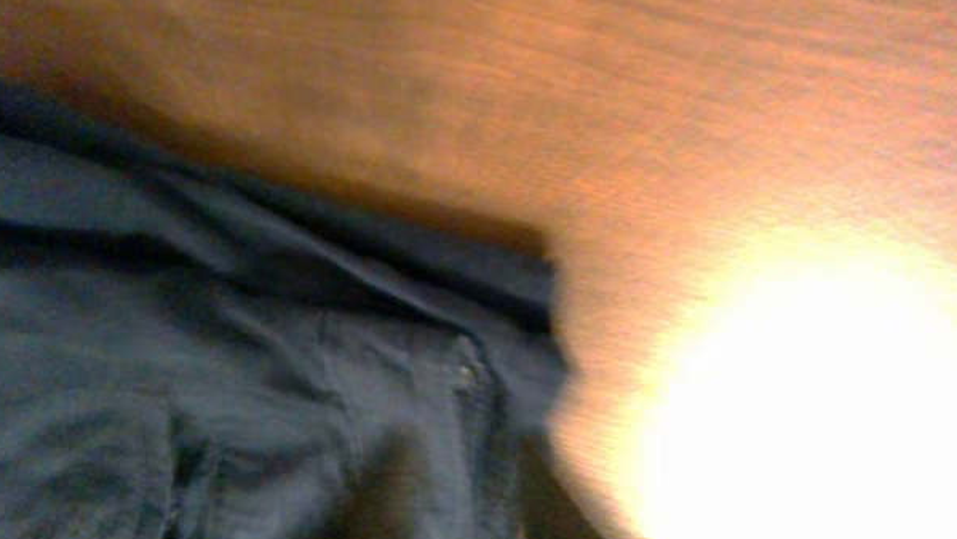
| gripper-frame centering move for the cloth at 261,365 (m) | left: 0.066, then down: 0.031 |
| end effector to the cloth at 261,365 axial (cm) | 6.8 |
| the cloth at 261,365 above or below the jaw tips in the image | above |
